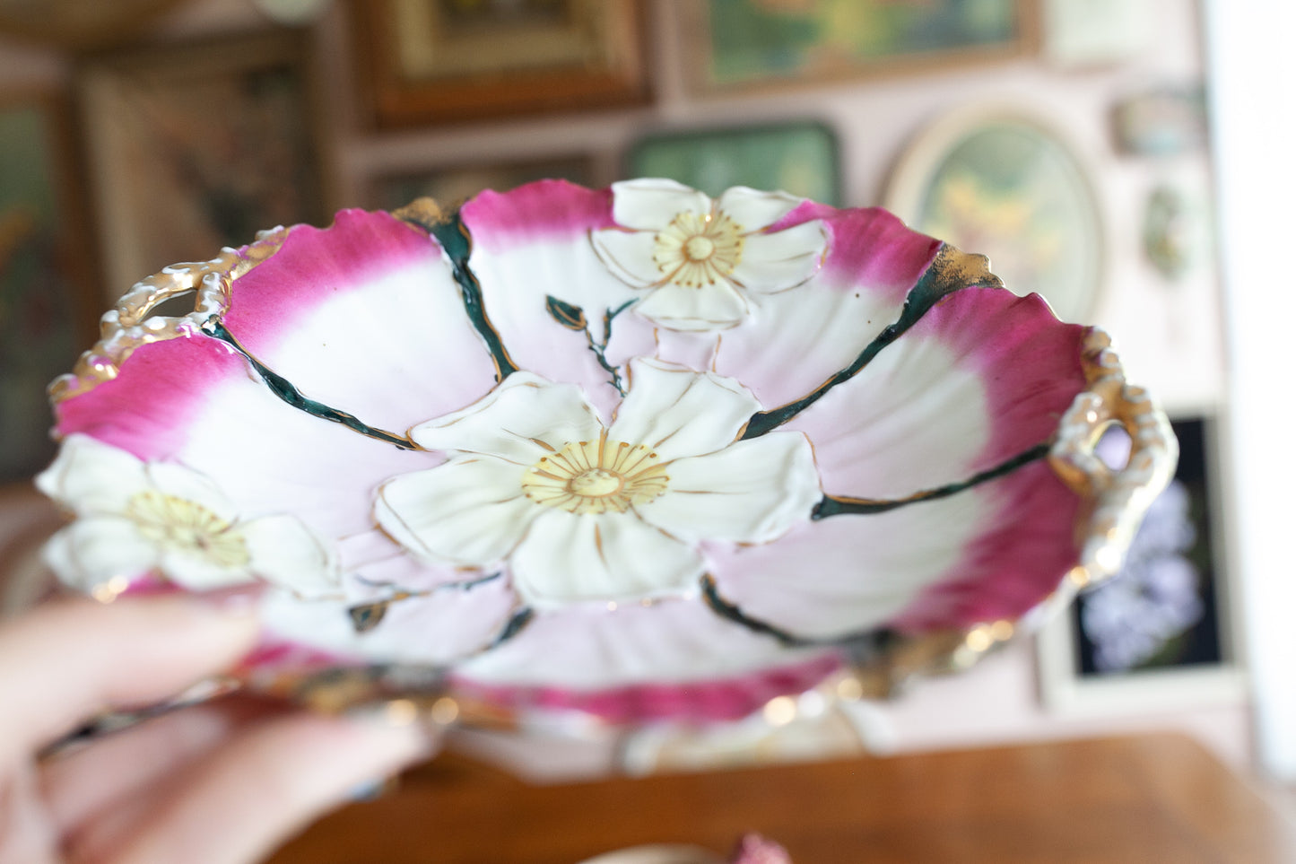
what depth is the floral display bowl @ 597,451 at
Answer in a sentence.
By my estimate, the floral display bowl @ 597,451 is 23.8 centimeters from the camera.
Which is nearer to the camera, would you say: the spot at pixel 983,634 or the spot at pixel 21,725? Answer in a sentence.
Between the spot at pixel 983,634 and the spot at pixel 21,725, the lens is nearest to the spot at pixel 983,634.
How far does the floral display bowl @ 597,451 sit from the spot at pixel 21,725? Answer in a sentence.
The distance from the spot at pixel 21,725 to the floral display bowl @ 597,451 is 22.5 centimeters.
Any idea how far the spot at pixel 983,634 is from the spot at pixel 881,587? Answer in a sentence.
Measured in 3D, the distance from the spot at pixel 983,634 to the spot at pixel 881,587 is 3.7 centimeters.
